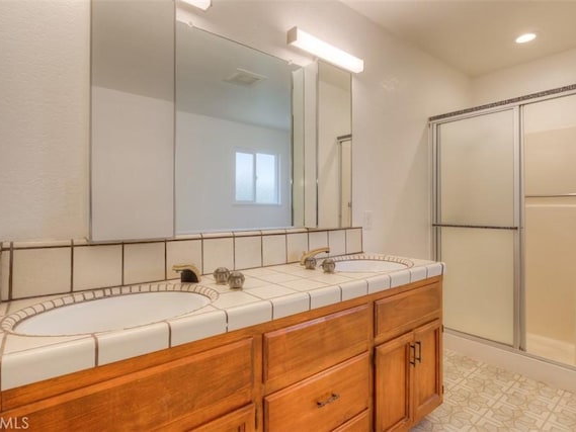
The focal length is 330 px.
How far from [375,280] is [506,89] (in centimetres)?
258

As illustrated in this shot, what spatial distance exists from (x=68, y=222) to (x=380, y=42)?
2059 millimetres

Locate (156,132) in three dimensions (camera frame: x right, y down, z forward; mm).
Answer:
(-463, -296, 1162)

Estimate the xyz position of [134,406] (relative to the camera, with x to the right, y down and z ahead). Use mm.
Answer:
(-333, 412, 716)

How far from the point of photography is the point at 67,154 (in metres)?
1.08

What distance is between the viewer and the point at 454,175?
2559 mm

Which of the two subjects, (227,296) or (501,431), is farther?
(501,431)

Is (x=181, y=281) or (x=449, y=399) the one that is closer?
(x=181, y=281)

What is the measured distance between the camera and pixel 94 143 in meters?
1.05

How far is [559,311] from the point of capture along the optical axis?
2567 millimetres

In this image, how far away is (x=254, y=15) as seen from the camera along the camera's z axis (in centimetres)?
156

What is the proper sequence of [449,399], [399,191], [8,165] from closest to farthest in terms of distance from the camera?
[8,165], [449,399], [399,191]

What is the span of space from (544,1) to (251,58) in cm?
175

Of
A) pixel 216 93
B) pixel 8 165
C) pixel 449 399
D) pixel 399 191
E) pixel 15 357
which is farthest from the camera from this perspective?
pixel 399 191

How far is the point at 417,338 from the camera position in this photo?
147 cm

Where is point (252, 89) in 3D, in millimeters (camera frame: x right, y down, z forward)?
(-170, -606, 1586)

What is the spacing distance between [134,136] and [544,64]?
3.11 m

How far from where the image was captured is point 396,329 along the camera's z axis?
137 cm

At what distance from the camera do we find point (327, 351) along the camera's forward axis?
111 cm

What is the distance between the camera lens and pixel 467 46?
2443mm

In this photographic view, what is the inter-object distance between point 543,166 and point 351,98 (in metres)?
1.84

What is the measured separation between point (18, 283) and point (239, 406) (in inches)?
29.2

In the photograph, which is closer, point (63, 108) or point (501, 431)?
point (63, 108)
